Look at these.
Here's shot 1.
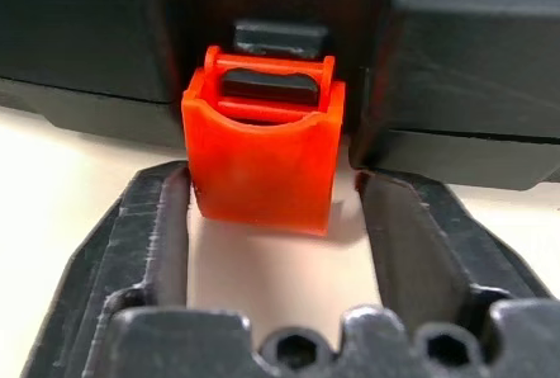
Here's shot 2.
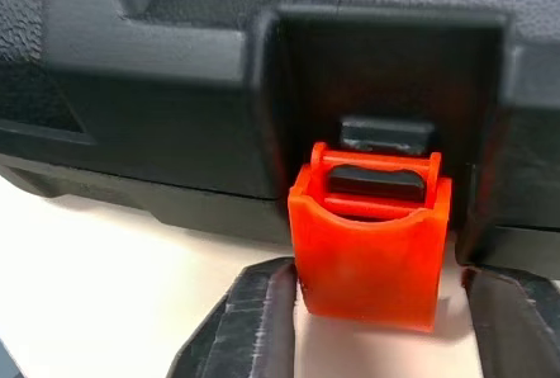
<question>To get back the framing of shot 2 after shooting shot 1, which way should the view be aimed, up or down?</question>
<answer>Up.</answer>
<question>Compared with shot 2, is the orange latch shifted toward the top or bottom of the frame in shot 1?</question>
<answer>Top.</answer>
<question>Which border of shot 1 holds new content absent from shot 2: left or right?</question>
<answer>Right.</answer>
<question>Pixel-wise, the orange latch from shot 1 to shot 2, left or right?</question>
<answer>Right.</answer>
